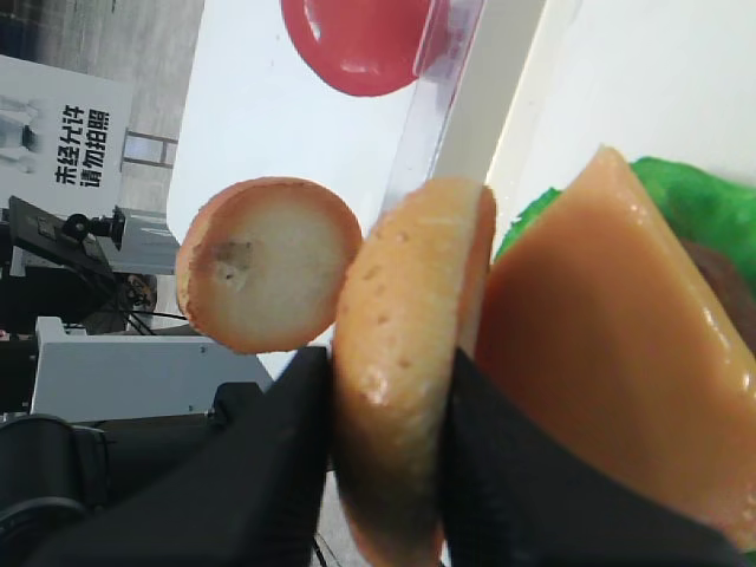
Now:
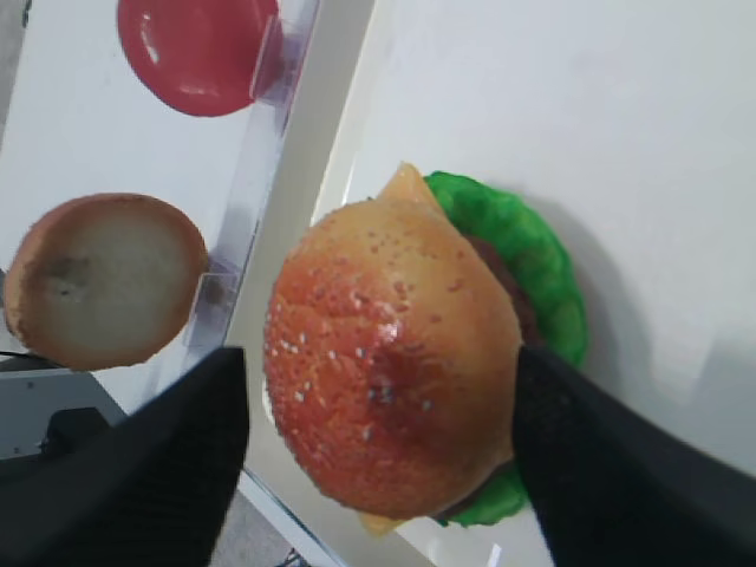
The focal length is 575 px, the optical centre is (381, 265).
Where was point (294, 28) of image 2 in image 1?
out of view
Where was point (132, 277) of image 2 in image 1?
[290, 263]
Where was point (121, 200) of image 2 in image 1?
[282, 185]
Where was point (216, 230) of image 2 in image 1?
[374, 218]
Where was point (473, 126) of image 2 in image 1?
[692, 101]
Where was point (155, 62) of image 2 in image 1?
[317, 38]
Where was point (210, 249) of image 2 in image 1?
[366, 237]
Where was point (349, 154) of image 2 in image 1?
[523, 136]
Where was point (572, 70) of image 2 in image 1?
out of view
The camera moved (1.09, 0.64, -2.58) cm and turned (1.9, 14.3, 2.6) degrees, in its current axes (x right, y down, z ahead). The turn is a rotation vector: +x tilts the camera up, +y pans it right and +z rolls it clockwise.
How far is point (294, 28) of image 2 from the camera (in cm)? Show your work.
Same point in image 1: out of view, so can't triangulate
Depth ≈ 30.1 cm
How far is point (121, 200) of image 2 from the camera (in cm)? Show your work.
Same point in image 1: (282, 185)
Lens distortion: small
Corrected for the turn = (282, 185) rotated by (-1.9, -14.3, -2.6) degrees = (121, 207)
Disparity in y = 207 - 200 = 7 px, too small to triangulate
Depth ≈ 28.3 cm
